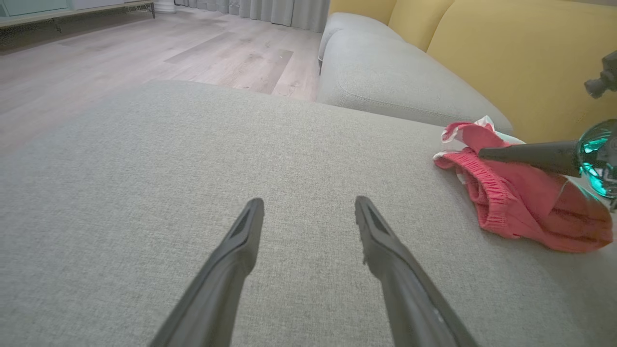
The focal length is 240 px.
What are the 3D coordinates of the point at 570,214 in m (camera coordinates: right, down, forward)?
(0.258, 0.030, 0.219)

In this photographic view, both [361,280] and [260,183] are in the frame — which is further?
[260,183]

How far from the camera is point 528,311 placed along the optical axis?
0.18m

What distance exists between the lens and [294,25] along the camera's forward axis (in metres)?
3.32

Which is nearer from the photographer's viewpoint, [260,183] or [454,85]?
[260,183]

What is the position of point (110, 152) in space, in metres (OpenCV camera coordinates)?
(-0.210, -0.034, 0.243)

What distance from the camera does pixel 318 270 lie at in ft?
0.59

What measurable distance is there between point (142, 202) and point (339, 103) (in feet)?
1.84

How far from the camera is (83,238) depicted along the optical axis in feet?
0.56

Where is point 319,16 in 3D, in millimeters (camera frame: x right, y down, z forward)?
(147, -2341, 3228)

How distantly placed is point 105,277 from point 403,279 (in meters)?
0.19

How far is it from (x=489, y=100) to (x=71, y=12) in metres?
2.58

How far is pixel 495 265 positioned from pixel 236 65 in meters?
1.83

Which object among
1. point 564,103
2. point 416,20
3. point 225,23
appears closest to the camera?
point 564,103

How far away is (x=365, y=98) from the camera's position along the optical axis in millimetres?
626

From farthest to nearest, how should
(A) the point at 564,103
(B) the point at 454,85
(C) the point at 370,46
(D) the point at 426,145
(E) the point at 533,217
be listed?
(C) the point at 370,46 > (B) the point at 454,85 > (A) the point at 564,103 > (D) the point at 426,145 > (E) the point at 533,217

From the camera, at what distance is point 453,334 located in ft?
0.17

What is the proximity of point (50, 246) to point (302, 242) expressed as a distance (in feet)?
0.62

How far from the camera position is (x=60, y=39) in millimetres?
1513

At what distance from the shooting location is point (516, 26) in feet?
2.57

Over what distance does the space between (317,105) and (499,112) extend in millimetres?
663

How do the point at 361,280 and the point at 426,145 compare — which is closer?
the point at 361,280

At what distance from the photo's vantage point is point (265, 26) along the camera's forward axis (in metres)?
2.96
